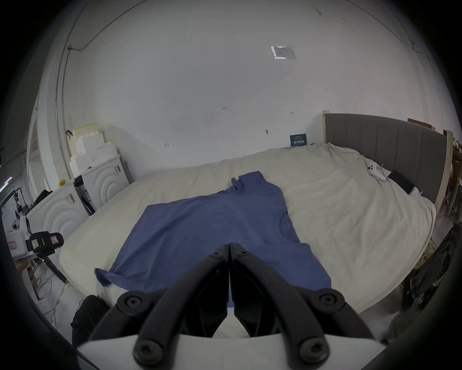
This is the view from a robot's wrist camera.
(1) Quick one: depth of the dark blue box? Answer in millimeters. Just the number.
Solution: 1193
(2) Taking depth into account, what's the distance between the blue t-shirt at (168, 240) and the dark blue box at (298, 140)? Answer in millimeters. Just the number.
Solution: 1329
